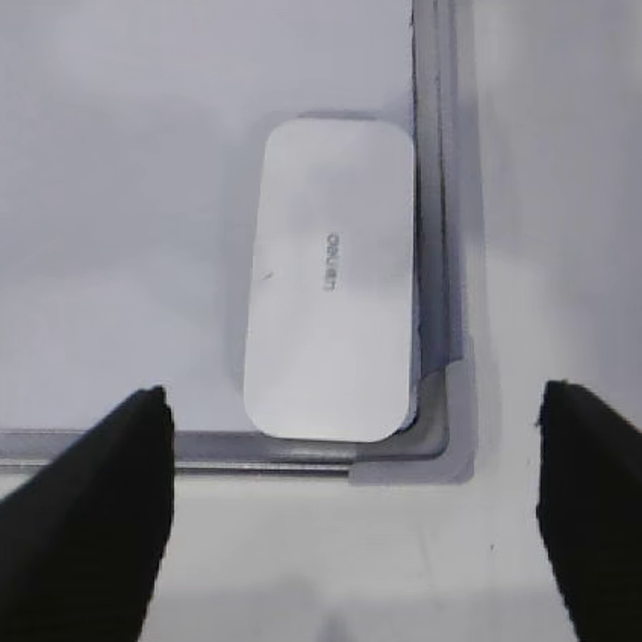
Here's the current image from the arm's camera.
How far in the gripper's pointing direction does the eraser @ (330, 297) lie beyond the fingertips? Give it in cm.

14.9 cm.

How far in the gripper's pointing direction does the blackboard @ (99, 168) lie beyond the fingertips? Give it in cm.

22.7 cm.

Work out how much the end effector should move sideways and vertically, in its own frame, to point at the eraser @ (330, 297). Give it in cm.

Left 0.5 cm, down 4.8 cm.

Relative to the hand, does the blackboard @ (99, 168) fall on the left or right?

Left.

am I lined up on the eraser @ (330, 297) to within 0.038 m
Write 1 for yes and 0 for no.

0

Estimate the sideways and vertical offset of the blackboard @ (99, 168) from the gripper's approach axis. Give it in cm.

Left 10.9 cm, down 2.1 cm.

